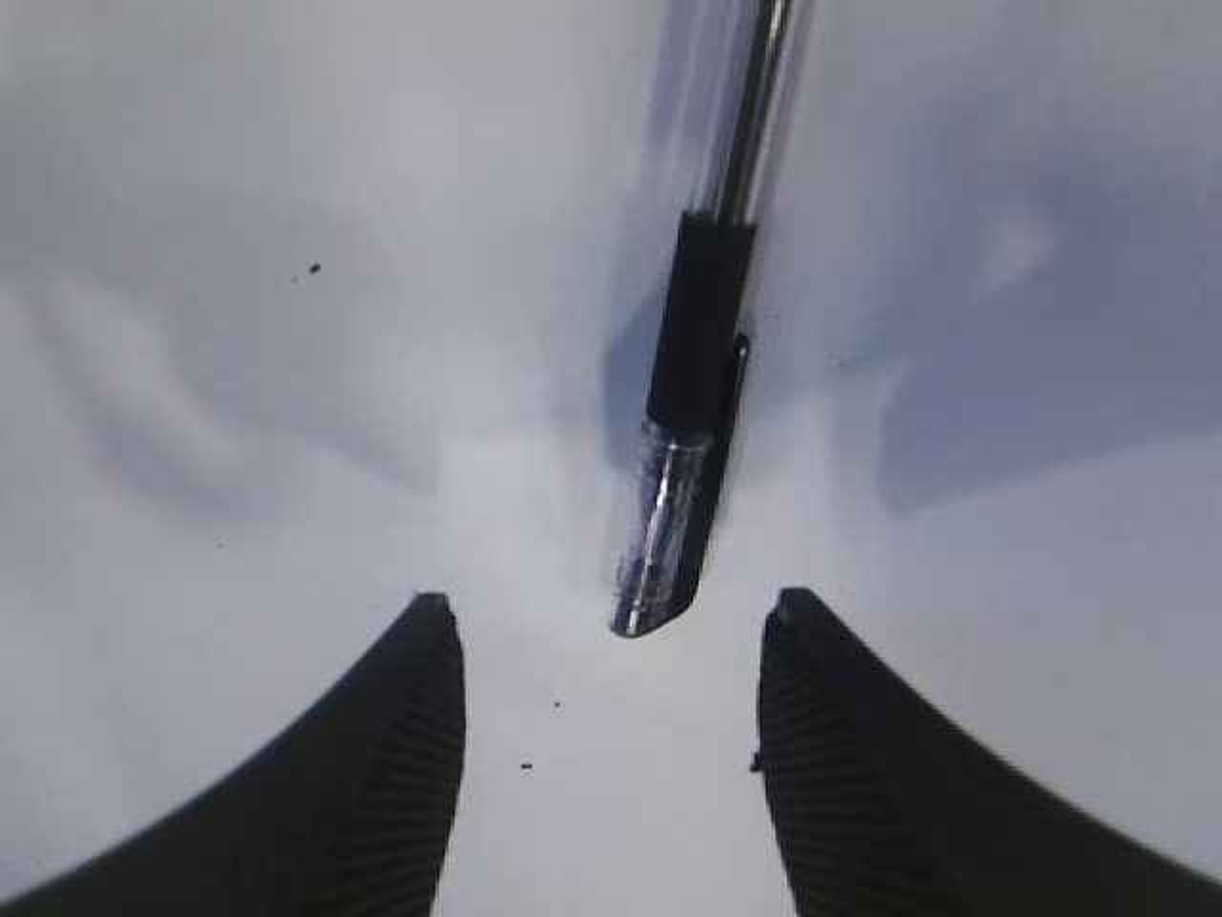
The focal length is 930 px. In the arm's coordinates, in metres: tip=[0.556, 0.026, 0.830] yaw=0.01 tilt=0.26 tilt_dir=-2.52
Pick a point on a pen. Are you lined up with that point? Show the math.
Pen: at (692, 383)
Spot straight below the gripper: (638, 500)
Error right in the image ≈ 0.007 m
Error up in the image ≈ 0.021 m
Image right, in the arm's axes = (cos(yaw), sin(yaw)) = (cos(0.01), sin(0.01)) = (1.000, 0.010)
Image up, in the arm's axes = (-sin(yaw), cos(yaw)) = (-0.010, 1.000)
Move = error right × image right + error up × image up = 0.007 × (1.000, 0.010) + 0.021 × (-0.010, 1.000) = (0.007, 0.021) m
Target = tip + move = (0.556, 0.026) + (0.007, 0.021) = (0.563, 0.047) m
Length of the move = √(0.007² + 0.021²) = 0.022 m
Lined up (within 0.02 m)? 0.022 ≥ 0.02, so no
